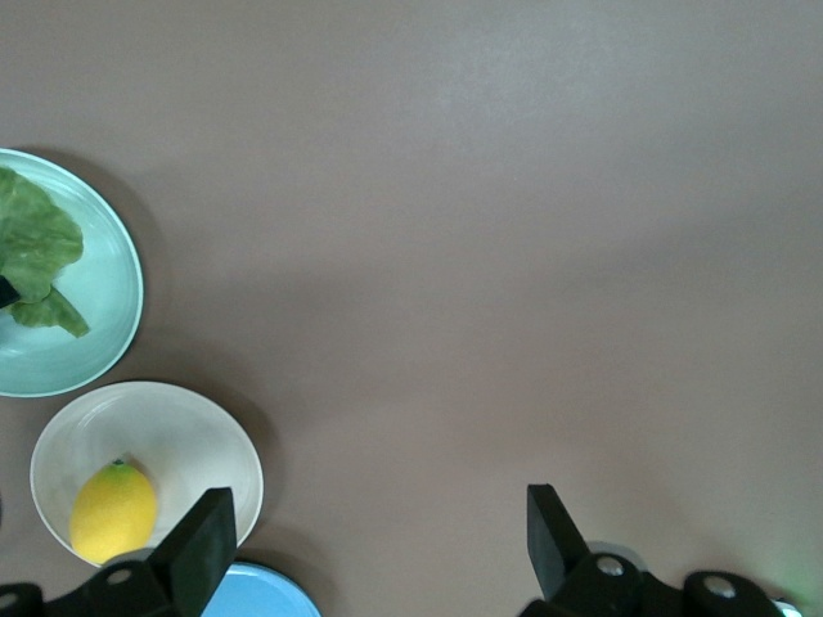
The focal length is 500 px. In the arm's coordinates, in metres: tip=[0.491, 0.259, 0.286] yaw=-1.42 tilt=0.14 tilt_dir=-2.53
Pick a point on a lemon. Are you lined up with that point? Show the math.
Lemon: at (112, 519)
Spot straight below the gripper: (378, 301)
Gap right in the image ≈ -0.221 m
Gap up in the image ≈ -0.162 m
Image right, in the arm's axes = (cos(yaw), sin(yaw)) = (cos(-1.42), sin(-1.42)) = (0.150, -0.989)
Image up, in the arm's axes = (-sin(yaw), cos(yaw)) = (0.989, 0.150)
Move = gap right × image right + gap up × image up = -0.221 × (0.150, -0.989) + (-0.162) × (0.989, 0.150) = (-0.193, 0.194) m
Target = tip + move = (0.491, 0.259) + (-0.193, 0.194) = (0.298, 0.453) m
Length of the move = √((-0.193)² + 0.194²) = 0.274 m
Lined up (within 0.02 m)? 0.274 ≥ 0.02, so no
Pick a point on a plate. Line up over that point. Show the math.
Plate: at (178, 436)
Spot straight below the gripper: (378, 301)
Gap right in the image ≈ -0.184 m
Gap up in the image ≈ -0.117 m
Image right, in the arm's axes = (cos(yaw), sin(yaw)) = (cos(-1.42), sin(-1.42)) = (0.150, -0.989)
Image up, in the arm's axes = (-sin(yaw), cos(yaw)) = (0.989, 0.150)
Move = gap right × image right + gap up × image up = -0.184 × (0.150, -0.989) + (-0.117) × (0.989, 0.150) = (-0.143, 0.164) m
Target = tip + move = (0.491, 0.259) + (-0.143, 0.164) = (0.348, 0.423) m
Length of the move = √((-0.143)² + 0.164²) = 0.218 m
Lined up before moving (within 0.02 m)? 0.218 ≥ 0.02, so no
